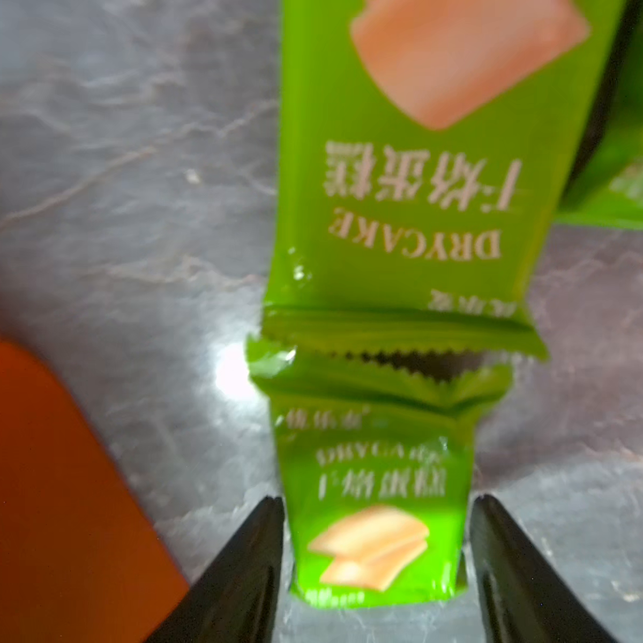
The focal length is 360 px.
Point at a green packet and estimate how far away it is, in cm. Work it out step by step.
Pixel: (438, 97)
Edge pixels: (279, 163), (564, 181)
Apparent size = √((564 − 279)² + (181 − 163)²) = 286 px
Actual size ≈ 4.3 cm
Depth = focal length × actual size ÷ apparent size = 360 × 4.3 ÷ 286 = 5.4 cm
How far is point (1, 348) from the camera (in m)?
0.080
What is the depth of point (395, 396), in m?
0.072
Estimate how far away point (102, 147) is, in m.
0.066
